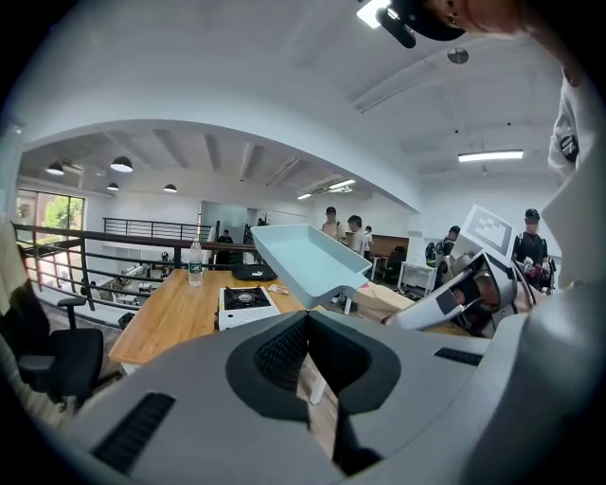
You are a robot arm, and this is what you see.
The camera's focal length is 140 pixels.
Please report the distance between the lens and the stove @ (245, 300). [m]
0.64 metres.

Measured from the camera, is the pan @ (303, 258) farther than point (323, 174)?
No.

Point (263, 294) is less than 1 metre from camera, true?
Yes.

